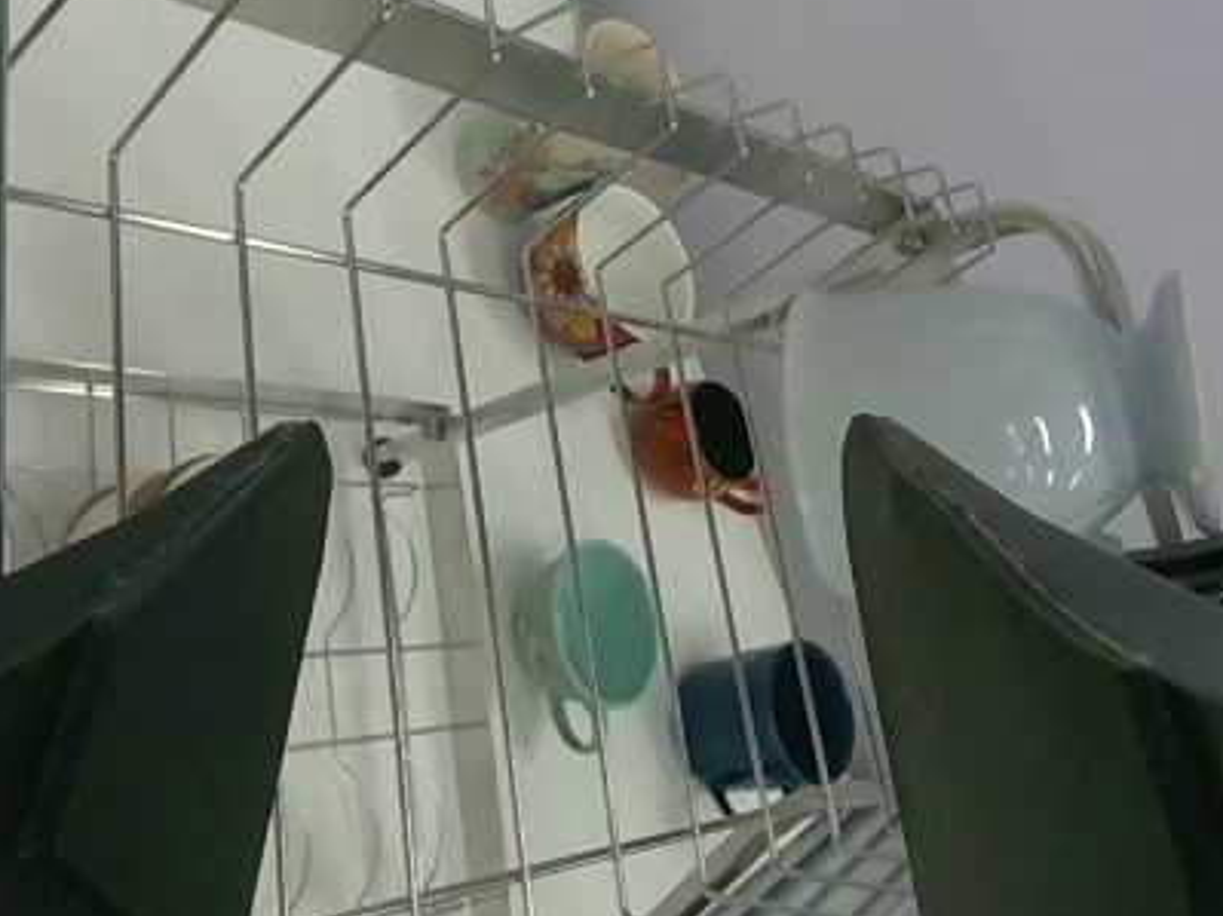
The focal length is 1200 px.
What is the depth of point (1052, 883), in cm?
8.3
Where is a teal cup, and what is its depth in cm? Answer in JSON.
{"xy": [553, 632], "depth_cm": 66.2}
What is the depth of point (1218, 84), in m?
0.737
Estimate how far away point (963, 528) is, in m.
0.105
